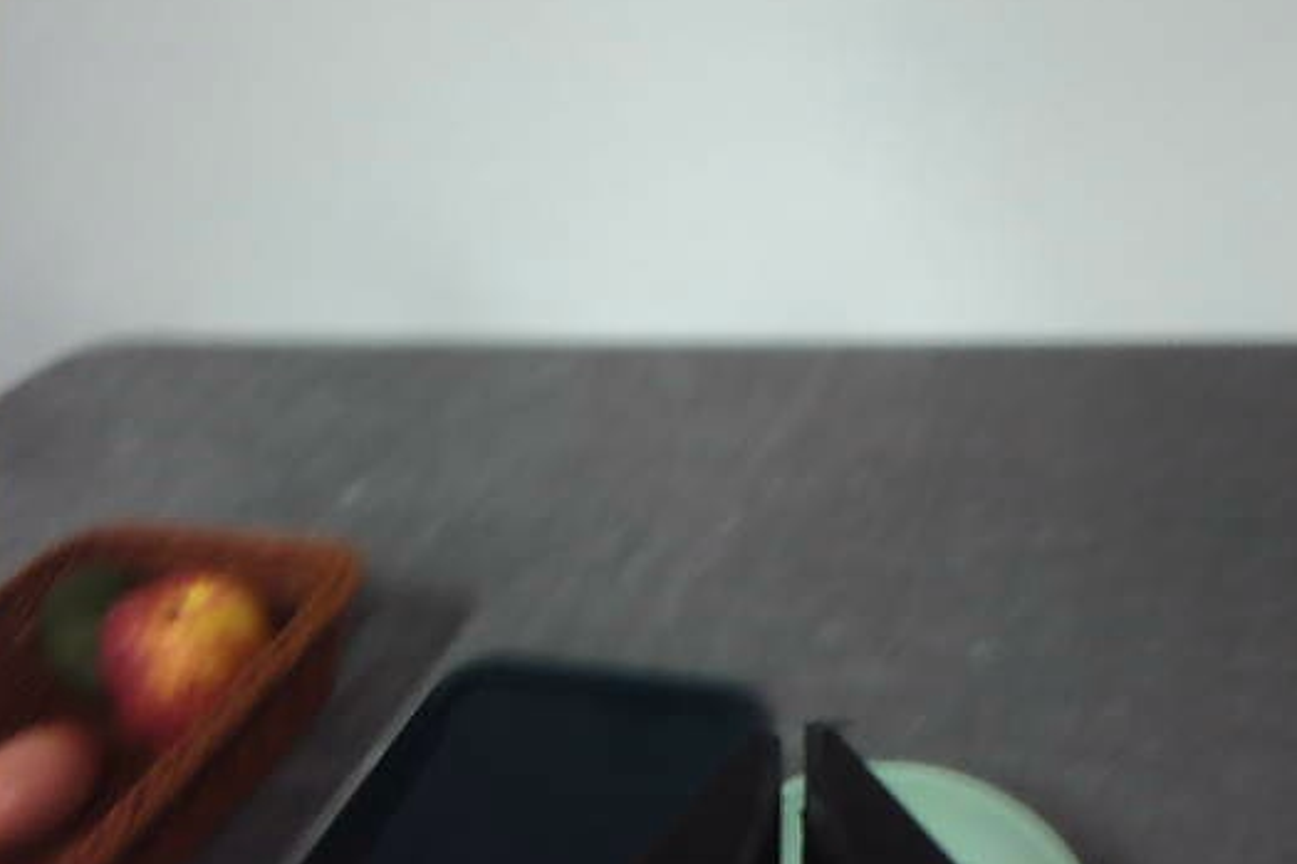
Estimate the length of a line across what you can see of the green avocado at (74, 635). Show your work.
True span ≈ 5.6 cm
Edge pixels: (62, 676), (96, 564)
Span in the image = √((96 − 62)² + (676 − 564)²) = 117 px
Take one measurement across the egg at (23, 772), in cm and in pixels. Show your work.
True span ≈ 4.5 cm
Edge pixels: (7, 739), (54, 832)
Span in the image = √((54 − 7)² + (832 − 739)²) = 104 px
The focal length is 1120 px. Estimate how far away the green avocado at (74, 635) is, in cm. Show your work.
Distance from the camera = focal length × true span / span in the image = 1120 × 5.6 / 117 = 53.6 cm
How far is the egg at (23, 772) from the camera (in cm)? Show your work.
Distance from the camera = focal length × true span / span in the image = 1120 × 4.5 / 104 = 48.5 cm
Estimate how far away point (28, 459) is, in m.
0.809
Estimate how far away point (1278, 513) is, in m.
0.538
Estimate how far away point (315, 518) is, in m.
0.676
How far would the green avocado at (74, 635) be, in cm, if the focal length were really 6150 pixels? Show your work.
Distance from the camera = focal length × true span / span in the image = 6150 × 5.6 / 117 = 294.4 cm
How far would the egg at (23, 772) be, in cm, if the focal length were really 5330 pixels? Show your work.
Distance from the camera = focal length × true span / span in the image = 5330 × 4.5 / 104 = 230.6 cm
